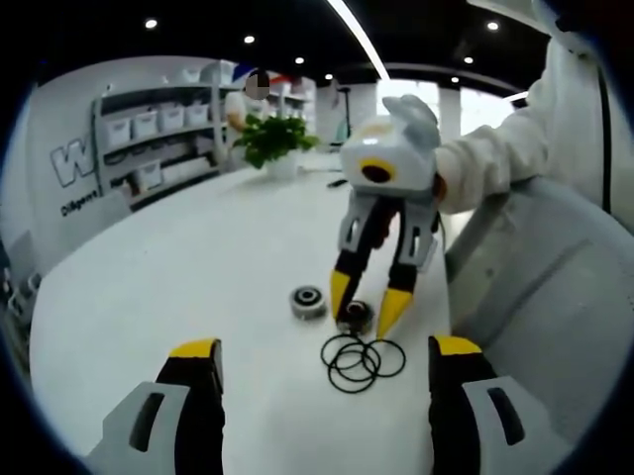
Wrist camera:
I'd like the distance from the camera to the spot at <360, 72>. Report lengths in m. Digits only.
3.673
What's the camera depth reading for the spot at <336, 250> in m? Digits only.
0.348
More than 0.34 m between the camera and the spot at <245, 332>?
no
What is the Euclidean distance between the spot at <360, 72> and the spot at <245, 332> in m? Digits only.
5.418
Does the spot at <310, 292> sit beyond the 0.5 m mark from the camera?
no
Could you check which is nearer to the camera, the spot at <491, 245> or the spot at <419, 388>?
spot at <419, 388>
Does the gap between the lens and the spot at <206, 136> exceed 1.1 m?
yes
